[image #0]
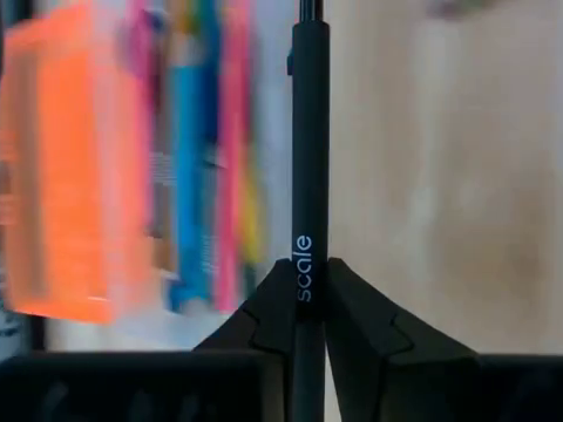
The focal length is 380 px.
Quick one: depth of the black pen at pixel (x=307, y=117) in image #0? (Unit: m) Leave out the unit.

0.101

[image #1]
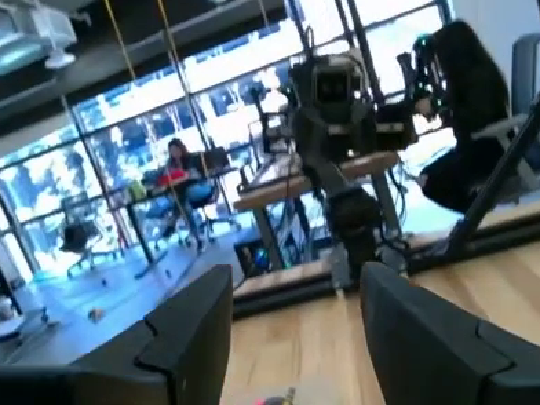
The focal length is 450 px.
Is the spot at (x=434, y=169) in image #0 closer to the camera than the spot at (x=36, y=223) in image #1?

yes

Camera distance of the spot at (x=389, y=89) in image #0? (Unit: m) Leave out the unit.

0.160

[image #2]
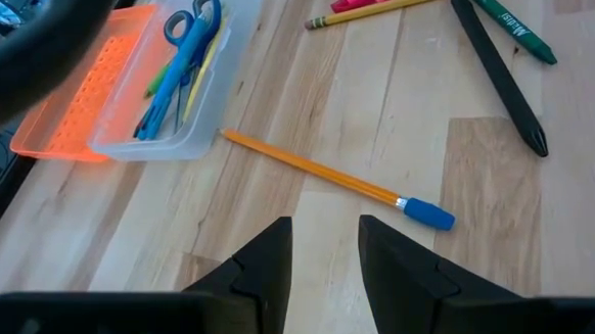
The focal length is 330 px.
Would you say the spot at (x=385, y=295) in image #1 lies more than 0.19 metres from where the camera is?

no

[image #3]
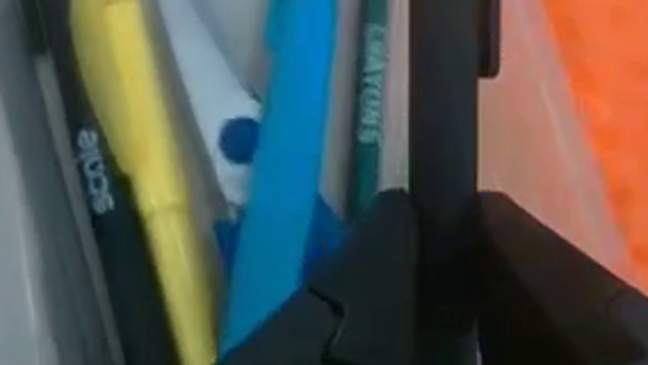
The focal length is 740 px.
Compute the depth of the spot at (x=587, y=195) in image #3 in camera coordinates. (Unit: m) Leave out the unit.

0.167

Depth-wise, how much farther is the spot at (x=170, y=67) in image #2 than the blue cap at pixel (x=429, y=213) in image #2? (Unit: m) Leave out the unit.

0.155

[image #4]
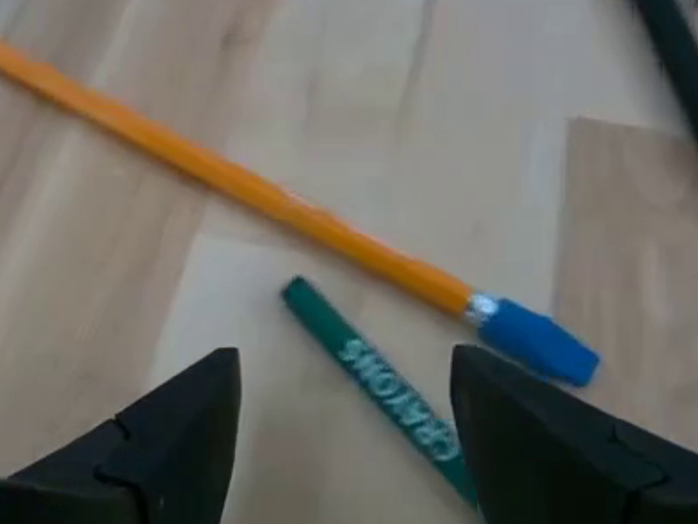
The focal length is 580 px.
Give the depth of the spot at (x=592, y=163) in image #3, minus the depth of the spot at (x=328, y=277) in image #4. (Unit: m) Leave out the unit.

0.026

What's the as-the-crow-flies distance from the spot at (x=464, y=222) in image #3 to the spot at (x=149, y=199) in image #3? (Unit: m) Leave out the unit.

0.083

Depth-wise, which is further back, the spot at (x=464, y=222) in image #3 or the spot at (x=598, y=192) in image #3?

spot at (x=598, y=192) in image #3

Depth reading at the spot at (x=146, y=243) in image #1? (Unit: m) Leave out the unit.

4.434

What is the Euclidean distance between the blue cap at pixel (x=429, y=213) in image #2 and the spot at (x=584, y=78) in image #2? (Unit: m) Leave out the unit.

0.114

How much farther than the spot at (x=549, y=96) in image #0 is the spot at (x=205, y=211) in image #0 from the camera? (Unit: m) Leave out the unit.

0.073

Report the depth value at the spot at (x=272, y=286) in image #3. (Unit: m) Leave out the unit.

0.148

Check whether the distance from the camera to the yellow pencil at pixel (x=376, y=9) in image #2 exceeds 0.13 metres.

yes

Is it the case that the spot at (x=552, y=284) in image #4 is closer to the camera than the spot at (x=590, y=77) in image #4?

yes

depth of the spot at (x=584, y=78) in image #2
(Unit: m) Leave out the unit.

0.180

